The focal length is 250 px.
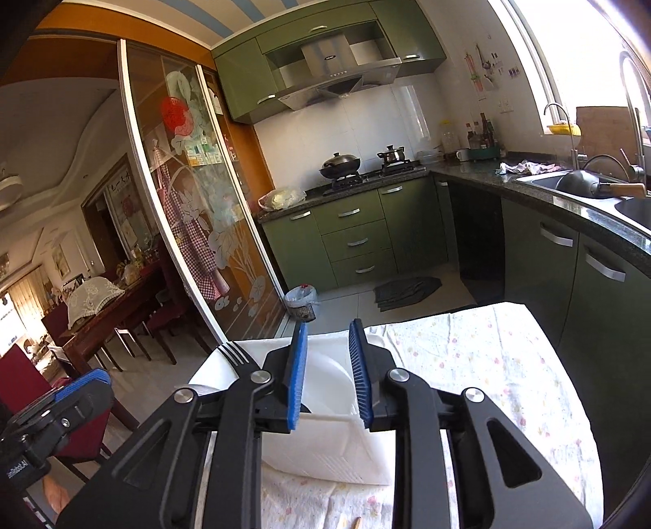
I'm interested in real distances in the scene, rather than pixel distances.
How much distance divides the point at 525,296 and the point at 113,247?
195.43 inches

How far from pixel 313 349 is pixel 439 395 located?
0.343 ft

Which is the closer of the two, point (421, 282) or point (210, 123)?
point (210, 123)

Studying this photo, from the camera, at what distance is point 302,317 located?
187.0 cm

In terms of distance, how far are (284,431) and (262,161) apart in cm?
240.4

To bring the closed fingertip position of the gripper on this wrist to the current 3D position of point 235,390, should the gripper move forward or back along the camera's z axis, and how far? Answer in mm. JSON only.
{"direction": "back", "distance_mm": 58}

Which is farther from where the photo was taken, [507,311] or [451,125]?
[451,125]

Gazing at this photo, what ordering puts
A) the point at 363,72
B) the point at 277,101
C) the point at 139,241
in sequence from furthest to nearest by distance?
the point at 139,241 > the point at 277,101 > the point at 363,72

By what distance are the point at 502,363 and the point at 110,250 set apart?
4821 millimetres

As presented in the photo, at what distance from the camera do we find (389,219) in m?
1.693

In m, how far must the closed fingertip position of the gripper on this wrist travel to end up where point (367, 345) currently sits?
0.034

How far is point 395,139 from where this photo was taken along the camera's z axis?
1.934 m

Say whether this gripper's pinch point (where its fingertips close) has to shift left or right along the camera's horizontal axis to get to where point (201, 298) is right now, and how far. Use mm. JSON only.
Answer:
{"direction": "left", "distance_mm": 579}

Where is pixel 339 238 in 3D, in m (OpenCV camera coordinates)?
(0.116, -0.223, 1.812)

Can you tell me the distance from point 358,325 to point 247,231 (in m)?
1.714

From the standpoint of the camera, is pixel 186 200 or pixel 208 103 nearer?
pixel 186 200

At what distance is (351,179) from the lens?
72.12 inches

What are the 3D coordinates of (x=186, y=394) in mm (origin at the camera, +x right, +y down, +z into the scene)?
(-44, 41, 65)

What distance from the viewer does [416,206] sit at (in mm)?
1619

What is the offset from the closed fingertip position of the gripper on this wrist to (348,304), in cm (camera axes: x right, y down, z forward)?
(19.4, 23.7, 178.5)

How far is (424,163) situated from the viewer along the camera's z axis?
1846 mm

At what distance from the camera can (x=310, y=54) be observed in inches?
56.30

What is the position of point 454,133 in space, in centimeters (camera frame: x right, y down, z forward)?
(111.9, -115.8, 169.9)

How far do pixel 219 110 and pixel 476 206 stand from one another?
1880 millimetres

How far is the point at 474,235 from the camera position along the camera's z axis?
1.082 m

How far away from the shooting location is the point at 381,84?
5.569 ft

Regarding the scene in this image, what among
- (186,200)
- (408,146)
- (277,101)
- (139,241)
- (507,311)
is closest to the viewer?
(507,311)
